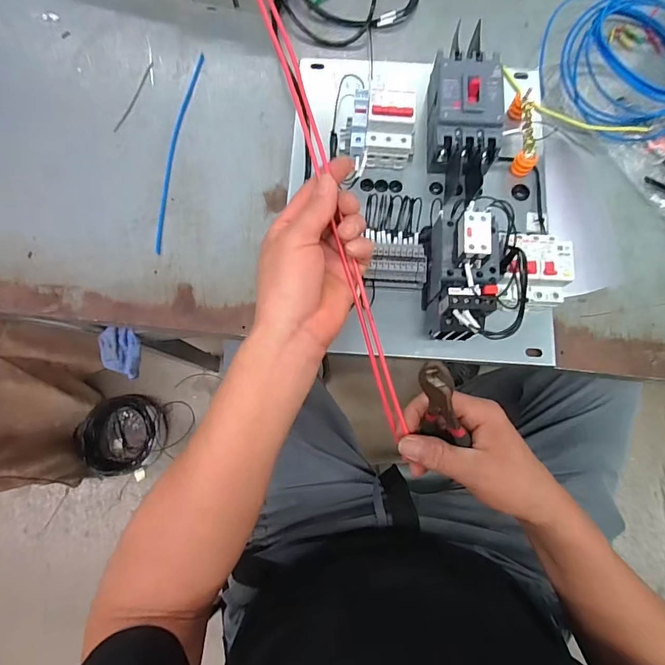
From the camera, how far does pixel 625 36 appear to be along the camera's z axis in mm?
574

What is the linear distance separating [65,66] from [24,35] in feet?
0.278

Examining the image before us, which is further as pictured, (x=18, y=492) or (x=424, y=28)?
(x=18, y=492)

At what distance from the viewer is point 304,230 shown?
30.1cm

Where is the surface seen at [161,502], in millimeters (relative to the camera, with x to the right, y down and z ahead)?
(-126, 125, 298)

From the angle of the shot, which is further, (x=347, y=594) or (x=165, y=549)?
(x=347, y=594)

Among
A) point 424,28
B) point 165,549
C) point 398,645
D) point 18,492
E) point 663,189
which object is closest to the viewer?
point 165,549

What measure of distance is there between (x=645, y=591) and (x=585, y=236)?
0.377 metres

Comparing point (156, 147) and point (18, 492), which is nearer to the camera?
point (156, 147)

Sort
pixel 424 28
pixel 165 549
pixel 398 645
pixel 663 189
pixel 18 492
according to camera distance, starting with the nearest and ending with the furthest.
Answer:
pixel 165 549 → pixel 398 645 → pixel 663 189 → pixel 424 28 → pixel 18 492

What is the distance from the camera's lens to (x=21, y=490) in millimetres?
1030

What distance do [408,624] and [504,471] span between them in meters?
0.211

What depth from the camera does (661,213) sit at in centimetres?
51.5

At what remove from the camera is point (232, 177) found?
541 millimetres

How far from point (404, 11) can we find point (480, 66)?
0.199 m

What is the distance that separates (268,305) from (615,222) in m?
0.470

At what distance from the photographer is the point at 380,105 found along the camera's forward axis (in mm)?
469

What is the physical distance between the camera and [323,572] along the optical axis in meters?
0.429

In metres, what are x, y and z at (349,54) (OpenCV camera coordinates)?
(0.023, -0.388, 0.575)

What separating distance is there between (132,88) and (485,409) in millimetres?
621

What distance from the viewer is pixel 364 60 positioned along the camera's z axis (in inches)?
22.07

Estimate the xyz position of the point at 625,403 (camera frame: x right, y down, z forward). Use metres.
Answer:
(0.389, 0.095, 0.543)

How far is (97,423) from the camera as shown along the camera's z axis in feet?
3.369
